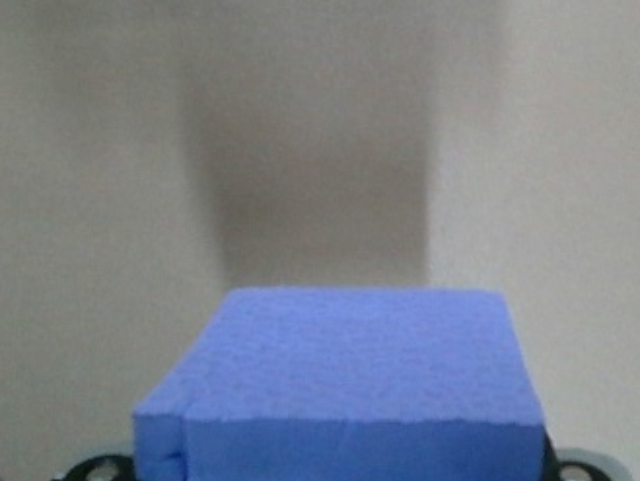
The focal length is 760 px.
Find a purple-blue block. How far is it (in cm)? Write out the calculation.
Location: (337, 448)
Opposite edges: (135, 446), (543, 446)
Size in the image = 543 - 135 = 408 px
Actual size ~ 6.0 cm
Distance from the camera = focal length * actual size / size in the image = 760 * 6.0 / 408 = 11.2 cm
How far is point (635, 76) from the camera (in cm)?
22.9
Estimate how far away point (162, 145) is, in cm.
21.9
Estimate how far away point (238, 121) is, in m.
0.22
